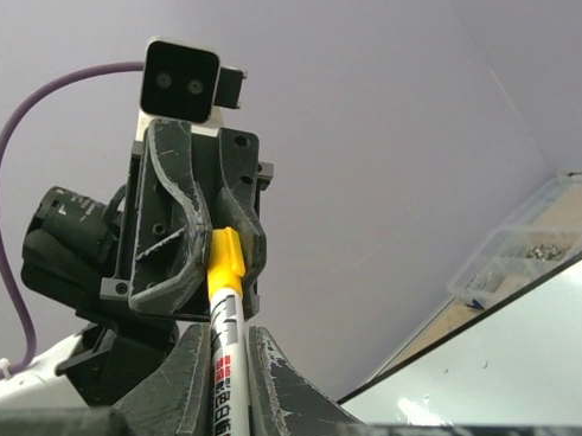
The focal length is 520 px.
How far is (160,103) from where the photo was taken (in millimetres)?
292

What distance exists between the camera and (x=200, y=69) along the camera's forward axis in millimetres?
293

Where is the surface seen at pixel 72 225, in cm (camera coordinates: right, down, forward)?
(-13.7, 0.5, 31.0)

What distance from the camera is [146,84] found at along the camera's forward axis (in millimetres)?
287

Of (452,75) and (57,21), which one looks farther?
(452,75)

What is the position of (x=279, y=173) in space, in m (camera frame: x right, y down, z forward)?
(-0.019, -0.063, 0.753)

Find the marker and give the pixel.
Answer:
(230, 434)

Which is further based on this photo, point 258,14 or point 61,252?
point 258,14

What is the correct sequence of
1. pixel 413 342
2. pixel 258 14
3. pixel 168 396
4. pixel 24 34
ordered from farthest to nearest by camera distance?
pixel 413 342 → pixel 258 14 → pixel 24 34 → pixel 168 396

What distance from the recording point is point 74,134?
0.66 meters

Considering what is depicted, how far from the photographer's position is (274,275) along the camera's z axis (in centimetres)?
76.3

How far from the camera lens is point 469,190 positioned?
857mm

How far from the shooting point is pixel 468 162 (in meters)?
0.85

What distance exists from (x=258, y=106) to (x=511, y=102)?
414mm

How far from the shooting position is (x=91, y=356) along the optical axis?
32.9cm

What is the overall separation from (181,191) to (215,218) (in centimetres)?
2.4

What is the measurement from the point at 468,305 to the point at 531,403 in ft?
1.23

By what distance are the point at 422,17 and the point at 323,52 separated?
0.17 meters
